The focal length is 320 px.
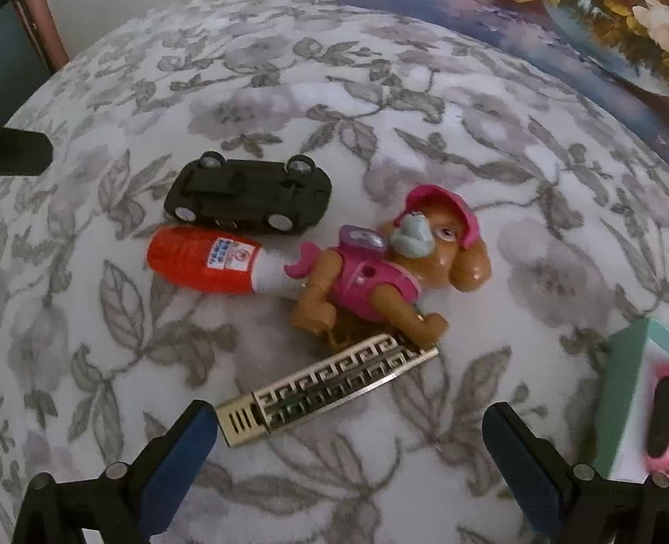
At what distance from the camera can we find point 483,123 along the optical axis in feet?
0.596

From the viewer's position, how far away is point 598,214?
152mm

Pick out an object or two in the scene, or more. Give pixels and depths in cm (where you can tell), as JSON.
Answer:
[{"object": "white blanket", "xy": [80, 306], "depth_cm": 13.4}, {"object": "black toy car", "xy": [248, 192], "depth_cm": 13.0}, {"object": "mint-edged tray", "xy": [623, 400]}, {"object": "flower painting", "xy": [627, 20]}]

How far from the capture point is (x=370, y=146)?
171mm

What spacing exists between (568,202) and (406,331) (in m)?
0.145

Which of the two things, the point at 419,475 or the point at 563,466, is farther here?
the point at 419,475

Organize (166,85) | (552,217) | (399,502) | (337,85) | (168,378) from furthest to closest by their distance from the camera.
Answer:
(166,85), (337,85), (552,217), (168,378), (399,502)

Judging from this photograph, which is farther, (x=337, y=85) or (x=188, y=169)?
(x=337, y=85)

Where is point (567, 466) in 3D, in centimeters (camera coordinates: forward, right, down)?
(5.5, 6.0, 4.8)

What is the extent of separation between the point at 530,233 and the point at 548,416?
9.2cm

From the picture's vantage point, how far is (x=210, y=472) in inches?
4.03

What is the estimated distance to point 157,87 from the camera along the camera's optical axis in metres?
0.223

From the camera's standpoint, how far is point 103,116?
21.3cm

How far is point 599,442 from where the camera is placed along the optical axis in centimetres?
8.5

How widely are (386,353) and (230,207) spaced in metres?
0.085

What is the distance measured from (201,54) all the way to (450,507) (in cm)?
39.0

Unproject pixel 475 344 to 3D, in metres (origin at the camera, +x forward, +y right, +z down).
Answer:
(0.122, 0.059, 0.029)

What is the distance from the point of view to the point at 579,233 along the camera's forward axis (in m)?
0.145
